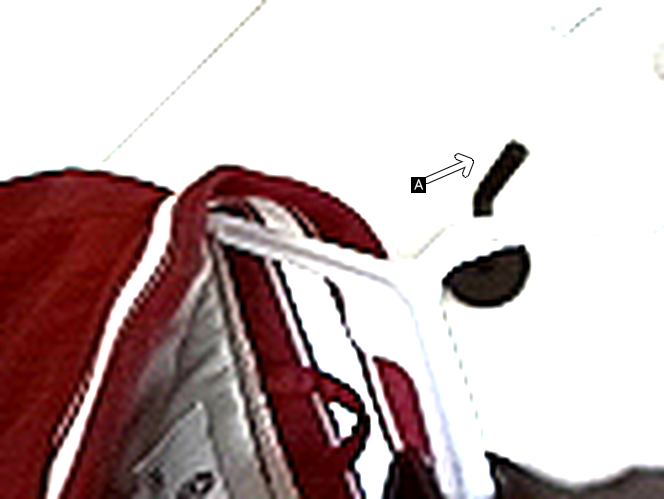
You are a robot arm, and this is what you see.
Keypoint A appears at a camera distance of 266 mm.
